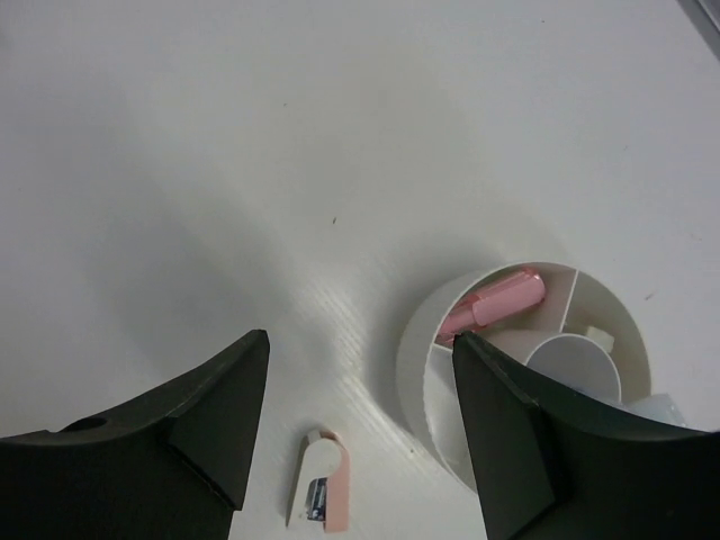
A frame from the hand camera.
> I want to know how far the white dish seen at (419,338) is from the camera. I need it in mm.
268 mm
> The white dish seen at (419,338) from point (199,260), distance (mm)?
164 mm
> What's the difference between how far point (665,117) is and how far point (137,224) is from the camera (mm)?
93 mm
> Looking at this photo, what's the depth of the pink stick seen at (501,299) (mm)?
281 mm
